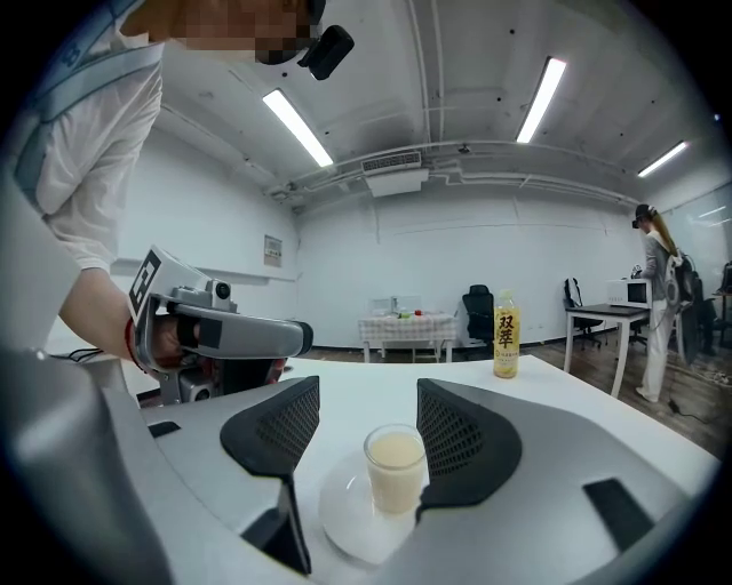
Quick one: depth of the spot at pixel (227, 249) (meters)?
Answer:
The camera is 2.057 meters from the spot at pixel (227, 249).
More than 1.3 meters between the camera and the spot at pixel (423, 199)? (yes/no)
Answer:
Yes.
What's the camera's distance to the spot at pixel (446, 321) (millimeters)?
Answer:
Roughly 1643 millimeters from the viewpoint.
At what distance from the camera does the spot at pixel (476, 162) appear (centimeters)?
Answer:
Depth: 230.6 centimeters.
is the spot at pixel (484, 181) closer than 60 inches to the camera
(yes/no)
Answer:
No.
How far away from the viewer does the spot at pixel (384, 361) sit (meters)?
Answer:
Roughly 2.538 meters from the viewpoint.
